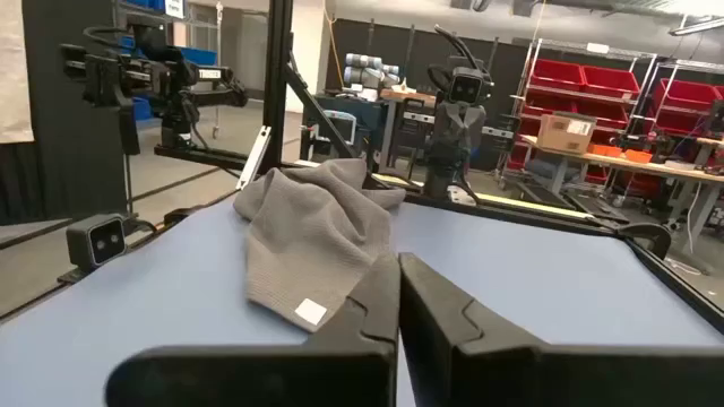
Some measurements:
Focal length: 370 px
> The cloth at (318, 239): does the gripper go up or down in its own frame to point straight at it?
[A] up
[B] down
B
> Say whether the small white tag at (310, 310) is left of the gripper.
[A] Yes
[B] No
A
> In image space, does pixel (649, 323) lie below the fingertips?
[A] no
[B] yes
B
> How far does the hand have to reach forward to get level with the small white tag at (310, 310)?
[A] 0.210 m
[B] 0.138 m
A
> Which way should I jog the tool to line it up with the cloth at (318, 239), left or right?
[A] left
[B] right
A
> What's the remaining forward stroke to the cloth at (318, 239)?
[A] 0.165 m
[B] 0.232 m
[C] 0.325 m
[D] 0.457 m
C
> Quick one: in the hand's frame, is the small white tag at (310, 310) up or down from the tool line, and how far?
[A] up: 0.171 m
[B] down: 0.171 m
B
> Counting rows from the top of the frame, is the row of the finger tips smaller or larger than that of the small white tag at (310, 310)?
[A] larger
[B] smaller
B
